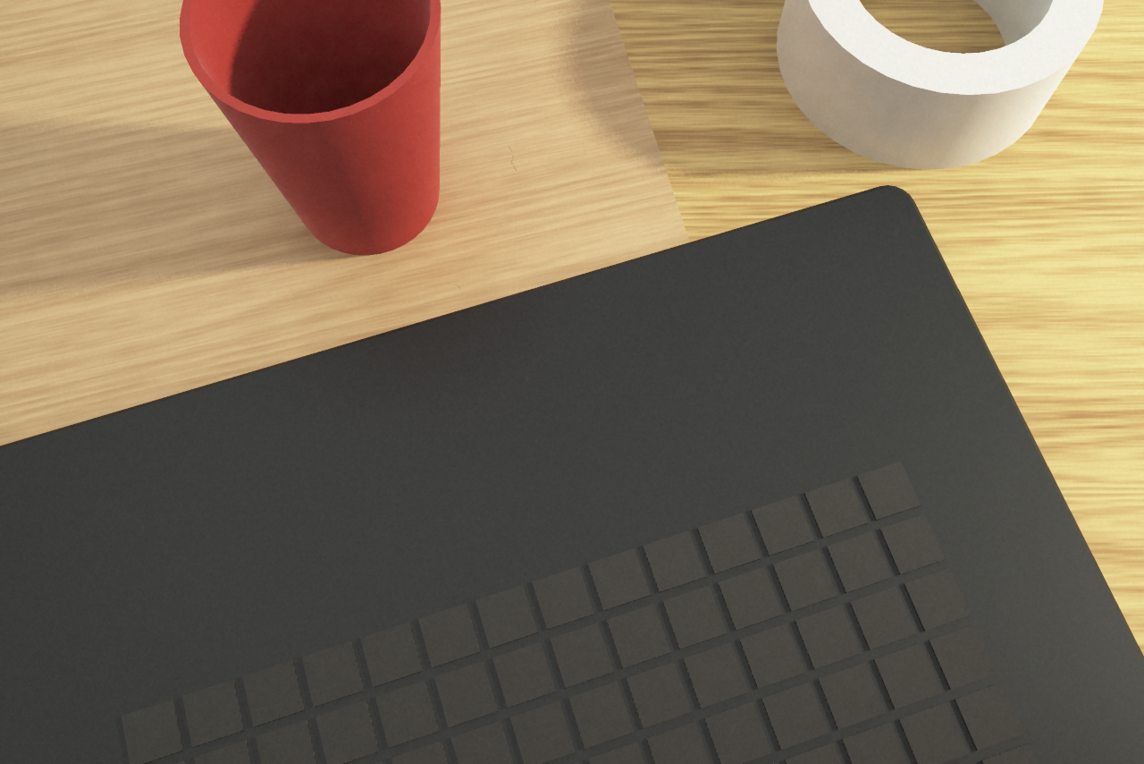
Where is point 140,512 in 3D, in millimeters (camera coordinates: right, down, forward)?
(-143, 43, 369)

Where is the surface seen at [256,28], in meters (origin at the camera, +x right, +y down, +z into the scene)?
(-0.104, -0.116, 0.367)

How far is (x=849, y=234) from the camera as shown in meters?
0.407

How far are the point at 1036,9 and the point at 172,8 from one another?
343 mm

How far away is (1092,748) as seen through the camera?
34.2 centimetres

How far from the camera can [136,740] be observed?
34.2 centimetres

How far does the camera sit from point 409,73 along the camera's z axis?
0.323m

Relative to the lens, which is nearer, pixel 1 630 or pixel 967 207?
pixel 1 630

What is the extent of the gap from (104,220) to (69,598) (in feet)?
0.481

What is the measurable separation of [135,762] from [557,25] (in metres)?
0.313

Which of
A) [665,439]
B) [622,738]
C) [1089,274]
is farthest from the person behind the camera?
[1089,274]

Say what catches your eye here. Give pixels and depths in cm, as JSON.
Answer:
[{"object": "cup", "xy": [328, 64], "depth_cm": 39.7}]

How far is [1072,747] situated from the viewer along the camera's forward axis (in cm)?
34.2

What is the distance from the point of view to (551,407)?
382mm

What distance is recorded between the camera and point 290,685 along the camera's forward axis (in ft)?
1.140

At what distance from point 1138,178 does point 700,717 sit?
0.269 m

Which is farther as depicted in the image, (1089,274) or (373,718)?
(1089,274)

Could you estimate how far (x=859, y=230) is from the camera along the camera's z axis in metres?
0.407
